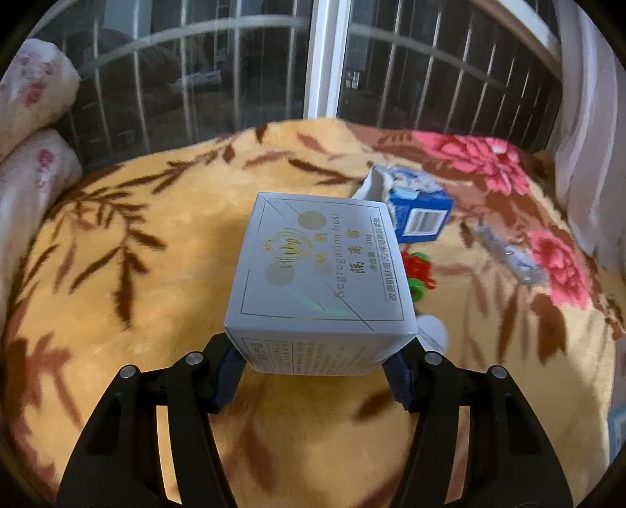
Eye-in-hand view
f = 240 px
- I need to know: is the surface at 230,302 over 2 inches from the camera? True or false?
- true
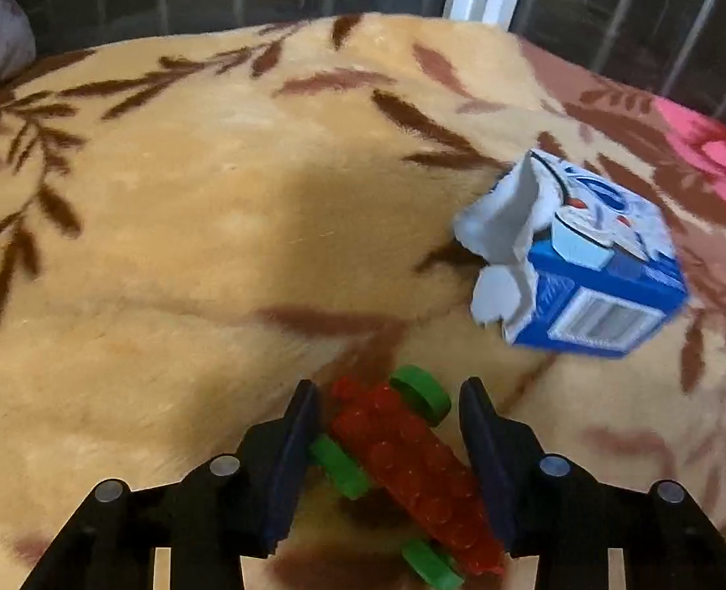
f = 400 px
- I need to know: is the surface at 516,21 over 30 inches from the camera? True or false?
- false
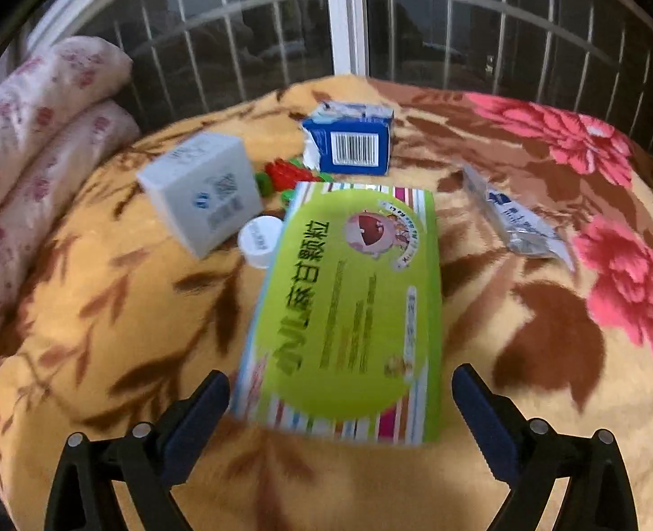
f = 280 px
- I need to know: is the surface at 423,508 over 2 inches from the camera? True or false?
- true
